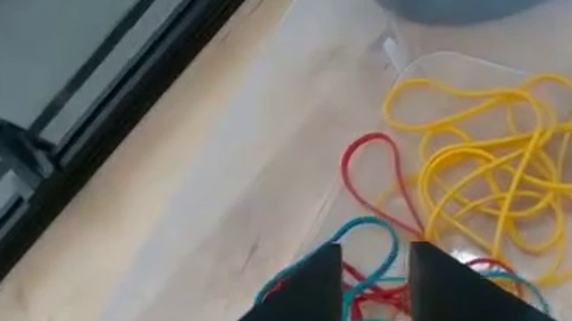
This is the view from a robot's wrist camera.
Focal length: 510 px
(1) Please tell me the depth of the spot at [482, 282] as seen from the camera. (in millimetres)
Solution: 81 millimetres.
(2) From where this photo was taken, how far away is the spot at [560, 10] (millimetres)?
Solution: 224 millimetres.
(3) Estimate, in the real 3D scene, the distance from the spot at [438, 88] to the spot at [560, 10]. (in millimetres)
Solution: 66 millimetres.
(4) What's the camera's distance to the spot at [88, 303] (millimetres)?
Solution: 283 millimetres.
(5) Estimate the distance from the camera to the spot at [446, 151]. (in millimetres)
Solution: 210 millimetres.
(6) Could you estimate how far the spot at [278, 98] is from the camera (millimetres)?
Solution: 278 millimetres.
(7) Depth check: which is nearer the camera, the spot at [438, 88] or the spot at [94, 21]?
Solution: The spot at [438, 88].
